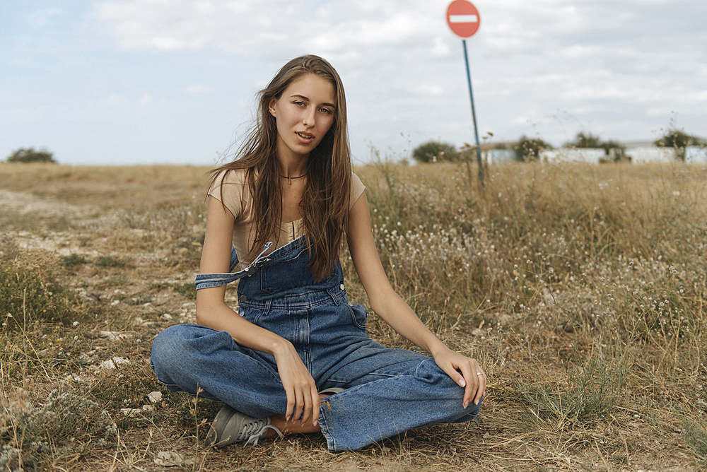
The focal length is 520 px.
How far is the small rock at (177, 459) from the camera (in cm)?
201.8
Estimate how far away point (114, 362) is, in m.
2.86
